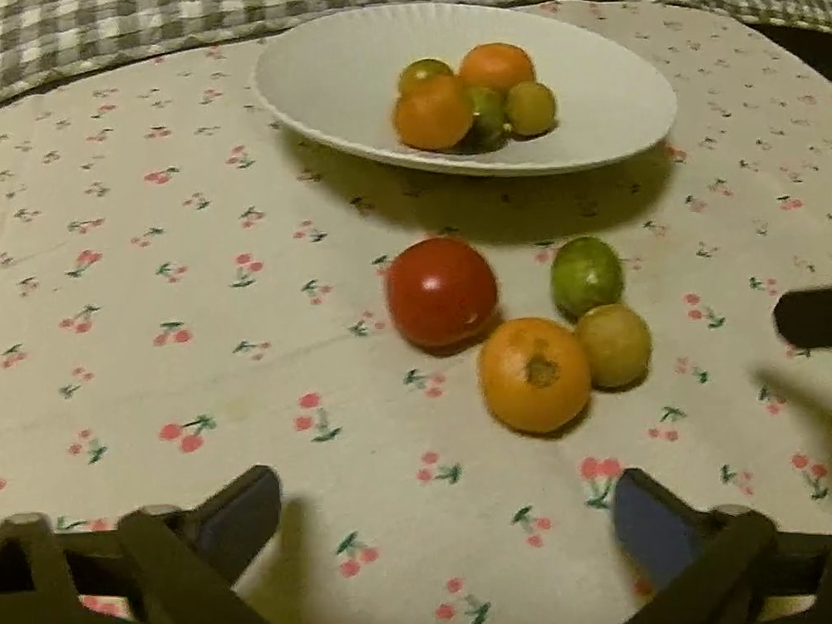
<question>Sweeping the red tomato @ (442, 292) farther from the yellowish fruit @ (612, 344): fingers go on which side of the red tomato @ (442, 292), left or right, in the camera view?
(A) left (B) right</question>
<answer>B</answer>
<question>With a barrier placed midway between the yellowish fruit @ (612, 344) and the red tomato @ (442, 292), which side of it in the image, right or left, would the arm reach to grab the yellowish fruit @ (612, 344)?
(A) right (B) left</question>
<answer>A</answer>
